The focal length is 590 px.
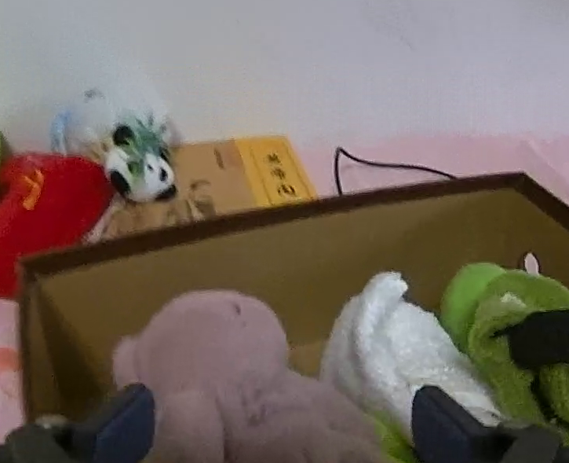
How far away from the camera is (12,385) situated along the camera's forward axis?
34.4 cm

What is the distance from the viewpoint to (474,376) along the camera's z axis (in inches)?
8.43

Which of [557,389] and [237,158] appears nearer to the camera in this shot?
[557,389]

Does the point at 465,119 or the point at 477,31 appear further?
the point at 465,119

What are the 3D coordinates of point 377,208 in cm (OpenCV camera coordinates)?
(5.3, -1.3, 33.3)

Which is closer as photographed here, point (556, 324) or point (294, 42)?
point (556, 324)

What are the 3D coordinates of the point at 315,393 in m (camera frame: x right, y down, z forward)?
(0.011, 0.059, 0.207)

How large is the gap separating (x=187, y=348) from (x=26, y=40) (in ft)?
1.30

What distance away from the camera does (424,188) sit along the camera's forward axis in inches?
13.40

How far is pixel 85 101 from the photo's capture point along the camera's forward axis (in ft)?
1.57

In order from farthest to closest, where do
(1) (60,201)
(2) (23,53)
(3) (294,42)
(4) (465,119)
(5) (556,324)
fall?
(4) (465,119), (3) (294,42), (2) (23,53), (1) (60,201), (5) (556,324)

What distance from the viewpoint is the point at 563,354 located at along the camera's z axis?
0.573 ft

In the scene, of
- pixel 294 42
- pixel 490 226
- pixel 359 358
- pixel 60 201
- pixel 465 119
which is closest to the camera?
pixel 359 358

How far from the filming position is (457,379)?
0.703ft

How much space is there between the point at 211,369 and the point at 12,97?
1.362 feet

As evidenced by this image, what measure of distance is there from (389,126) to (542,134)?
0.21m

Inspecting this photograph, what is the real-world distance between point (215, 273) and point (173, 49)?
0.935ft

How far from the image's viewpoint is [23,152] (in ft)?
1.73

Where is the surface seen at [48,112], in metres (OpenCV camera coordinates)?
(-0.224, -0.114, 0.515)

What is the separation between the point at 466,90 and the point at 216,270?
1.368 feet

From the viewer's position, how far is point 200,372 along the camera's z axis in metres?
0.20

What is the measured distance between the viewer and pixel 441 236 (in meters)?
0.37

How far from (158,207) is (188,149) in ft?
0.34
